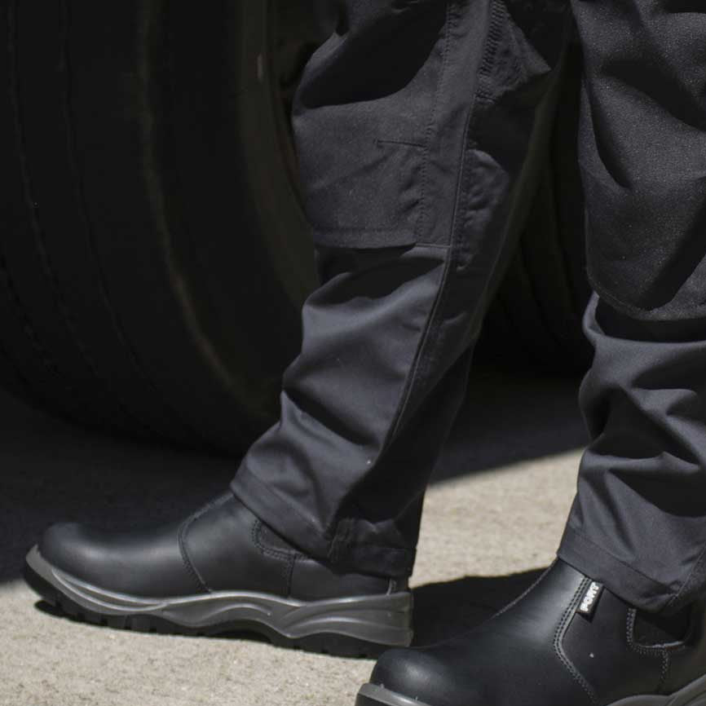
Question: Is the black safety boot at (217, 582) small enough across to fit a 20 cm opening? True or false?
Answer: True

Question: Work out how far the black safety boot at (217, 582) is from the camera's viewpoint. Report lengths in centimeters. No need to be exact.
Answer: 189 cm

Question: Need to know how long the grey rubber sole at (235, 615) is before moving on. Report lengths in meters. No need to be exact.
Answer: 0.30 m

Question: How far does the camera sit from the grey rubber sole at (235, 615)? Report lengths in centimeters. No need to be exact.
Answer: 189 cm

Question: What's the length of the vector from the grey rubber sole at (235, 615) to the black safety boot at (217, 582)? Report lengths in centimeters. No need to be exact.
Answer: 3 cm

